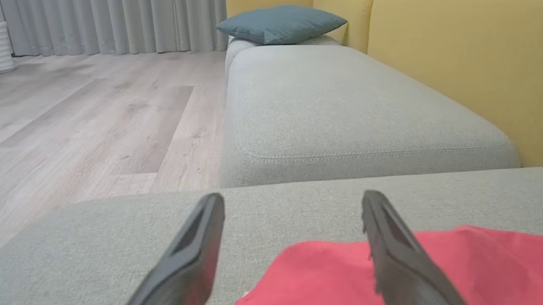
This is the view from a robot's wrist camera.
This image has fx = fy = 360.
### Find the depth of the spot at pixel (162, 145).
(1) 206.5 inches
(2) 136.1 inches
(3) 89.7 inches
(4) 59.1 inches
(4)

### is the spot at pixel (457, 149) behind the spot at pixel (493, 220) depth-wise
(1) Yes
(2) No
(1)

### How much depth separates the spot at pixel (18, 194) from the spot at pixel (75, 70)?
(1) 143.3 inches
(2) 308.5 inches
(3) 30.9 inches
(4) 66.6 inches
(4)

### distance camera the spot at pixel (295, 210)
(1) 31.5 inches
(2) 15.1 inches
(2)

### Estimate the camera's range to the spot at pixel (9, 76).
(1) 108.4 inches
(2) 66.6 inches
(1)

